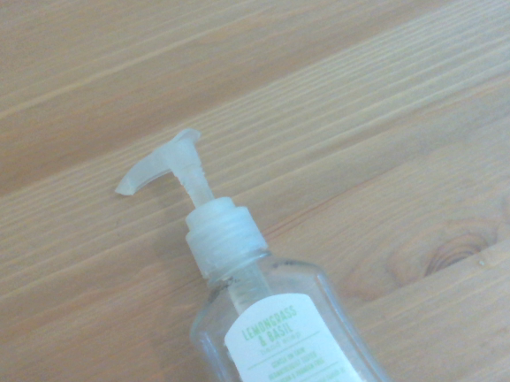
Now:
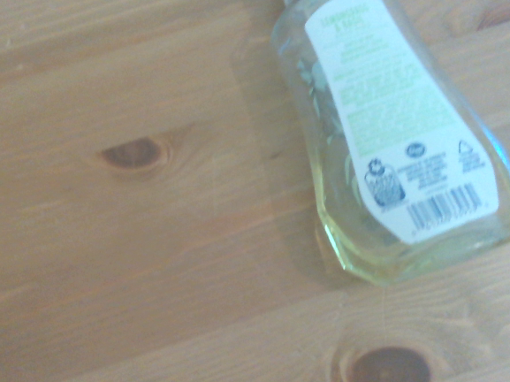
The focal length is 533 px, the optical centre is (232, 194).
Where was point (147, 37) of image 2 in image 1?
[51, 317]
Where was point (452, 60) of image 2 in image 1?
[402, 316]
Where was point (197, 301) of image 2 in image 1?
out of view
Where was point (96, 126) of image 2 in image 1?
out of view
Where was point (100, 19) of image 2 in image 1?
out of view
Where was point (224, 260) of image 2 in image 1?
out of view
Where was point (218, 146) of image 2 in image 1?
out of view
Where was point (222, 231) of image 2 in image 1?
out of view
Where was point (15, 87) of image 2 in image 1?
out of view
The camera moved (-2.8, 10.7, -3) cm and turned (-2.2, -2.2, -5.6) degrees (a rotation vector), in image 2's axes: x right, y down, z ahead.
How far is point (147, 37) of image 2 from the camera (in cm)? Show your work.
In image 1: (51, 317)
Lens distortion: small
Without the rotation = (51, 317) rotated by (2.2, 2.2, 5.6) degrees = (65, 277)
Parallax in y = 277 - 37 = 240 px
Pixels from centre = 277 - 194 = 83 px
Depth = (focal length * move down - pixels from centre * move ahead) / parallax = (533 * 10.7 - 83 * (-3)) / 240 = (5703.1 - (-249)) / 240 = 5952.1 / 240 = 24.8 cm
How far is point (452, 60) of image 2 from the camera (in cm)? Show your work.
In image 1: (402, 316)
Lens distortion: small
Without the rotation = (402, 316) rotated by (2.2, 2.2, 5.6) degrees = (411, 313)
Parallax in y = 313 - 60 = 253 px
Pixels from centre = 313 - 194 = 119 px
Depth = (focal length * move down - pixels from centre * move ahead) / parallax = (533 * 10.7 - 119 * (-3)) / 253 = (5703.1 - (-357)) / 253 = 6060.1 / 253 = 24.0 cm
